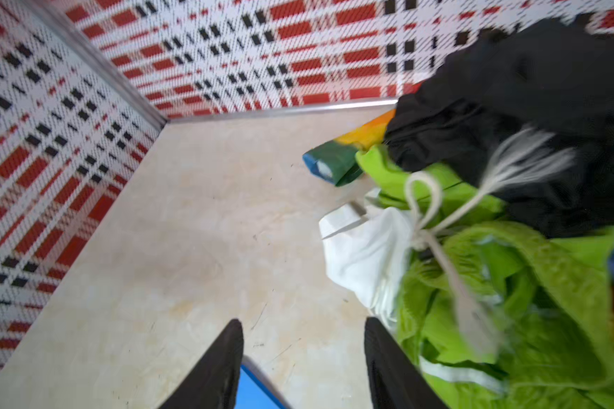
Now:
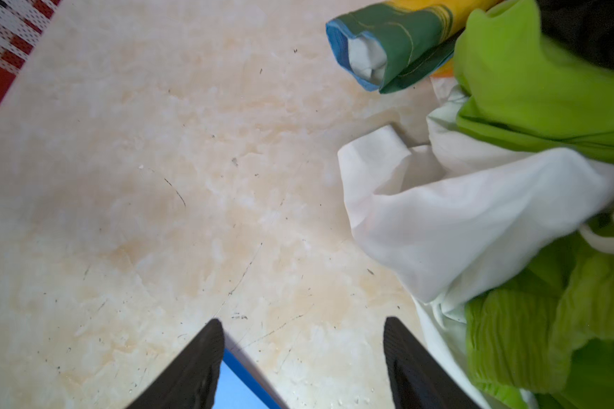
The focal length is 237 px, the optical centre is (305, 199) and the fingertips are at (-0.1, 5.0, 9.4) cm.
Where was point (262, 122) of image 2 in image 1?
[272, 210]
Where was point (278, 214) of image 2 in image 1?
[283, 269]
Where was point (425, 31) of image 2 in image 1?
[351, 155]
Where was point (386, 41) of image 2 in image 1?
[330, 162]
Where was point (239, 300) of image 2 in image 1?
[258, 332]
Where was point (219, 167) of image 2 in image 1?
[245, 241]
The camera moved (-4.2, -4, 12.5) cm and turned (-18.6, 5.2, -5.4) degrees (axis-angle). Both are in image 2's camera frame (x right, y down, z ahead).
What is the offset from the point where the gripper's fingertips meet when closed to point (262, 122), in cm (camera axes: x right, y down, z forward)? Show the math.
Match in image 1: (272, 210)
Lens distortion: small, but non-square pixels can throw off triangulation
Depth by eye: about 27.4 cm
Right of the camera: about -5.0 cm
Down from the camera: about -8.4 cm
Offset = (right, down, depth) - fingertips = (-5.0, -8.4, 27.4) - (-0.1, 5.0, 9.4) = (-4.9, -13.4, 18.0) cm
Between the fingers? no
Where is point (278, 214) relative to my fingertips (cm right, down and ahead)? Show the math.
Match in image 1: (283, 269)
Lens distortion: small, but non-square pixels can throw off triangulation
Depth by eye: about 24.3 cm
Right of the camera = (x - centre x) * depth / focal length = (278 - 305) * 24.3 / 237 = -2.8 cm
Down from the camera = (y - centre y) * depth / focal length = (214 - 199) * 24.3 / 237 = 1.5 cm
Offset = (right, down, depth) - fingertips = (-2.8, 1.5, 24.3) - (-0.1, 5.0, 9.4) = (-2.7, -3.5, 14.9) cm
Between the fingers? no
